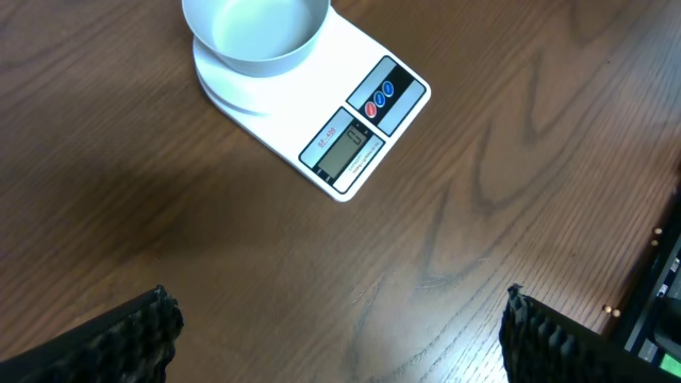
[INFO] the scale at pixel [330, 112] horizontal side vs hand: left
[INFO] fingers to the scale at pixel [330, 112] forward along the tool axis: 26 cm
